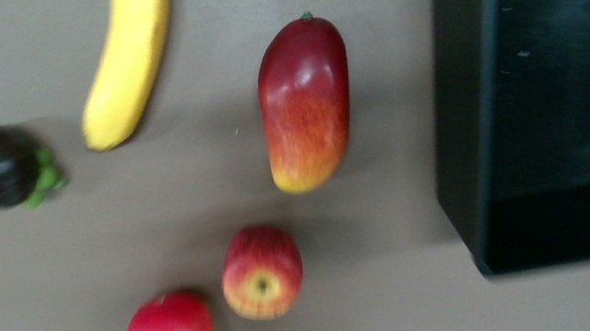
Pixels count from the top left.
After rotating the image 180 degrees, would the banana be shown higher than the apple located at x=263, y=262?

No.

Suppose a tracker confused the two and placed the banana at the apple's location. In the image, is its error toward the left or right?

Right.

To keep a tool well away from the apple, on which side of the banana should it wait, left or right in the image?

Left.

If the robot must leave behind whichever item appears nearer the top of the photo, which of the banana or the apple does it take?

The apple.

